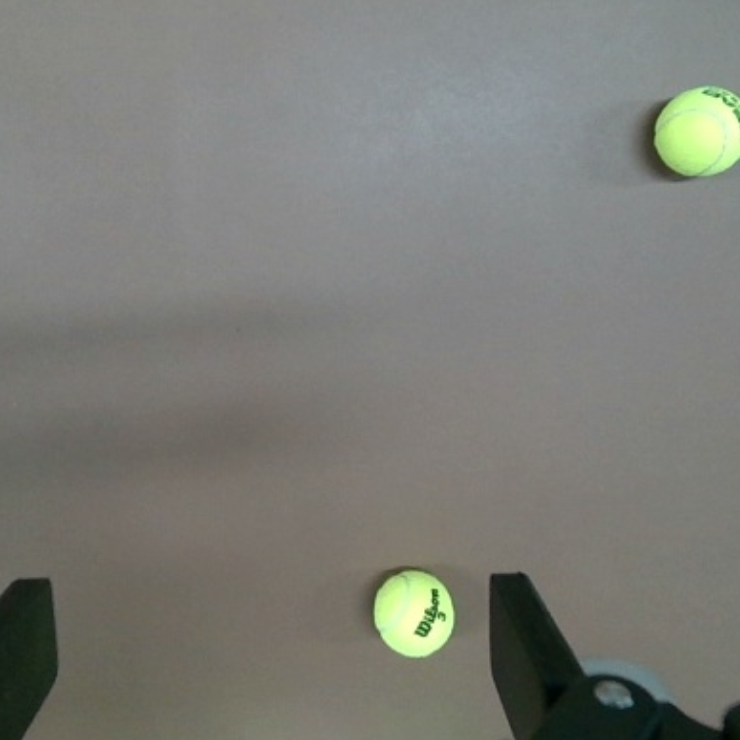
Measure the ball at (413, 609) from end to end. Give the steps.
Real size ≈ 7.1 cm
Endpoints: (413, 568), (413, 658)
Size in pixels = 658 − 568 = 90 px
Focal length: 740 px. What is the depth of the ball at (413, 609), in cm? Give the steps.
Distance = focal length × real size ÷ size in pixels = 740 × 7.1 ÷ 90 = 58.4 cm
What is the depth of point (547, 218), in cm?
60.6
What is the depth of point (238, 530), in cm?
65.9
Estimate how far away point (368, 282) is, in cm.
61.9
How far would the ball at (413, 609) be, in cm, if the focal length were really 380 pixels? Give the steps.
Distance = focal length × real size ÷ size in pixels = 380 × 7.1 ÷ 90 = 30.0 cm
